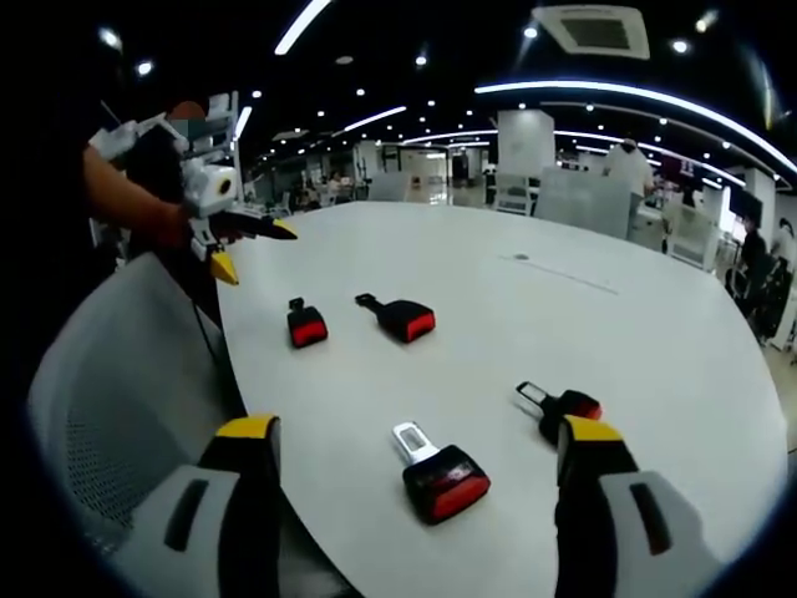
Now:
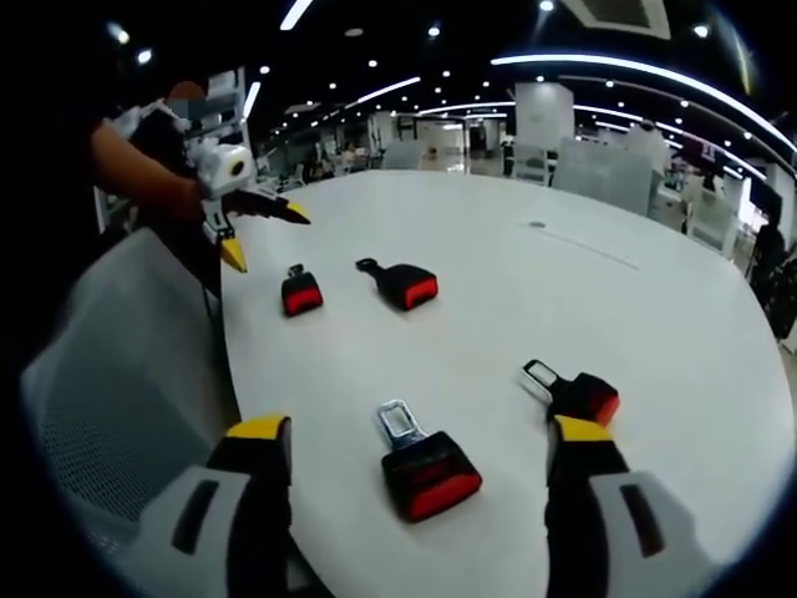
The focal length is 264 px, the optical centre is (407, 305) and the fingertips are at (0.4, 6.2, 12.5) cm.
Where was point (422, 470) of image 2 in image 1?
[438, 478]
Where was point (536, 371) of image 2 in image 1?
[527, 391]
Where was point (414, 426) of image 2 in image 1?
[426, 443]
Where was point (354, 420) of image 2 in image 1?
[370, 441]
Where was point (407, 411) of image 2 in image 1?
[419, 431]
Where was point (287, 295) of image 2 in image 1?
[293, 328]
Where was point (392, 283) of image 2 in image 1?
[393, 317]
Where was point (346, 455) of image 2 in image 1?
[366, 472]
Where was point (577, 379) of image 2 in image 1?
[563, 395]
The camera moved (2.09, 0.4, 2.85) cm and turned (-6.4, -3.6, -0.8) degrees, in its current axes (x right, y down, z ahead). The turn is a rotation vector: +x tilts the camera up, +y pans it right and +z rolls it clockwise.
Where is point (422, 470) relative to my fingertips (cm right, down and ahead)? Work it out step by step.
Same point in image 1: (438, 478)
Lens distortion: too large to triangulate
Depth by eye ≈ 12.7 cm
Right of the camera ≈ 0.9 cm
Down from the camera ≈ 9.2 cm
Offset = (right, down, depth) - fingertips = (0.9, 9.2, 12.7) - (0.4, 6.2, 12.5) = (0.5, 3.0, 0.2) cm
Between the fingers? no
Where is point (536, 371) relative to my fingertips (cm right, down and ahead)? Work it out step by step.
Same point in image 1: (527, 391)
Lens distortion: too large to triangulate
Depth by eye ≈ 19.7 cm
Right of the camera ≈ 10.8 cm
Down from the camera ≈ 5.5 cm
Offset = (right, down, depth) - fingertips = (10.8, 5.5, 19.7) - (0.4, 6.2, 12.5) = (10.4, -0.7, 7.2) cm
Between the fingers? no
